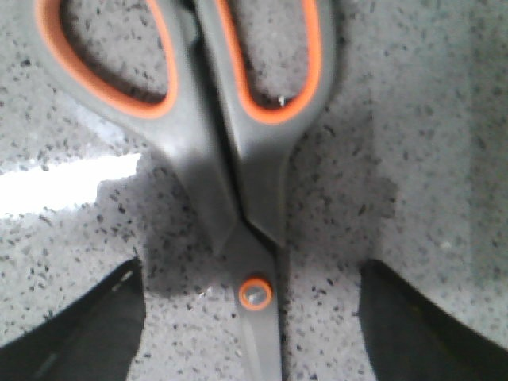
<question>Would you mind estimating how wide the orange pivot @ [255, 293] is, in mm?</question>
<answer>11 mm</answer>
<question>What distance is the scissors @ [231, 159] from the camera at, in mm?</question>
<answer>115 mm</answer>
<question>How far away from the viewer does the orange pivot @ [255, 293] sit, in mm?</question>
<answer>123 mm</answer>
